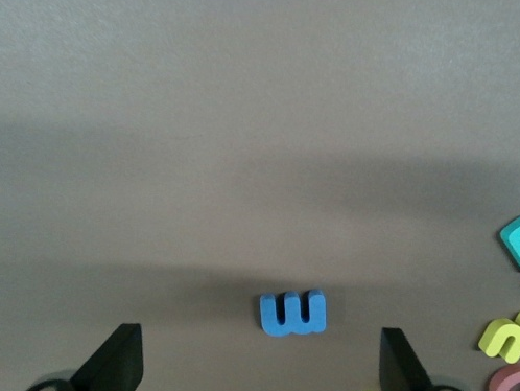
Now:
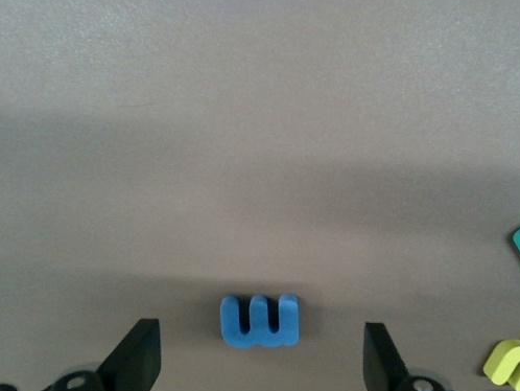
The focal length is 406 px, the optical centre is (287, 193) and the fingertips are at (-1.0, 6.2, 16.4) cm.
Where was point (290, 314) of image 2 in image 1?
[319, 306]
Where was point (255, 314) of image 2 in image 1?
[289, 308]
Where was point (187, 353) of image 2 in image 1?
[228, 342]
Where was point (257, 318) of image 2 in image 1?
[291, 311]
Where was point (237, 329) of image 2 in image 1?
[275, 321]
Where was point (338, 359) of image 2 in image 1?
[358, 342]
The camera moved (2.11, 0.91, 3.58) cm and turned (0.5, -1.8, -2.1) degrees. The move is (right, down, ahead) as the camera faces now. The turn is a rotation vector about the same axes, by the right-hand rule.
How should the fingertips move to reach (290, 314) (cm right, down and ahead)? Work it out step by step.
Same point in image 1: (319, 306)
Lens distortion: small
Corrected for the turn = (319, 306) rotated by (-0.5, 1.8, 2.1) degrees = (328, 311)
Parallax in x = 328 - 290 = 38 px
Pixels from centre = 328 - 287 = 41 px
Depth = (focal length × move right - pixels from centre × move ahead) / parallax = (406 × 2.11 - 41 × 3.58) / 38 = (856.66 - 146.78) / 38 = 709.88 / 38 = 18.7 cm
Right of the camera = (x - centre x) × depth / focal length = (290 - 287) × 18.7 / 406 = 0.1 cm
Down from the camera = (y - centre y) × depth / focal length = (314 - 193) × 18.7 / 406 = 5.6 cm
From the fingertips = (right, down, depth) - fingertips = (0.1, 5.6, 18.7) - (-1.0, 6.2, 16.4) = (1.1, -0.6, 2.3) cm
Between the fingers? no
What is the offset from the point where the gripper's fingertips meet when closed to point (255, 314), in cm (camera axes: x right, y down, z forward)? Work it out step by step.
Same point in image 1: (289, 308)
Lens distortion: small
Corrected for the turn = (289, 308) rotated by (-0.5, 1.8, 2.1) degrees = (297, 312)
Parallax in x = 297 - 255 = 42 px
Pixels from centre = 297 - 287 = 10 px
Depth = (focal length × move right - pixels from centre × move ahead) / parallax = (406 × 2.11 - 10 × 3.58) / 42 = (856.66 - 35.8) / 42 = 820.86 / 42 = 19.5 cm
Right of the camera = (x - centre x) × depth / focal length = (255 - 287) × 19.5 / 406 = -1.5 cm
Down from the camera = (y - centre y) × depth / focal length = (314 - 193) × 19.5 / 406 = 5.8 cm
From the fingertips = (right, down, depth) - fingertips = (-1.5, 5.8, 19.5) - (-1.0, 6.2, 16.4) = (-0.5, -0.4, 3.1) cm
Between the fingers? no
